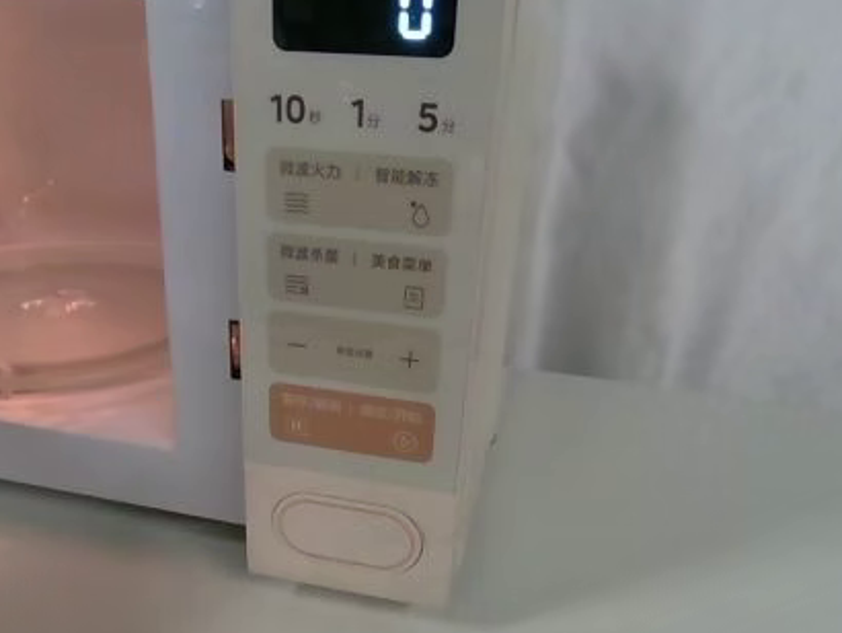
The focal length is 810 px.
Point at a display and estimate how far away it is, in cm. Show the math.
Pixel: (333, 5)
Endpoints: (273, 5), (453, 9)
Size in the image = sqrt((453 - 273)**2 + (9 - 5)**2) = 180 px
Real size ~ 5.2 cm
Distance = focal length * real size / size in the image = 810 * 5.2 / 180 = 23.4 cm
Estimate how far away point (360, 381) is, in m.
0.274
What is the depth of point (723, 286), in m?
0.574
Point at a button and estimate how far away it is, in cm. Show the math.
Pixel: (333, 529)
Endpoints: (275, 519), (422, 545)
Size in the image = sqrt((422 - 275)**2 + (545 - 519)**2) = 149 px
Real size ~ 5.7 cm
Distance = focal length * real size / size in the image = 810 * 5.7 / 149 = 31.0 cm
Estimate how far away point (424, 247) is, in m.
0.249
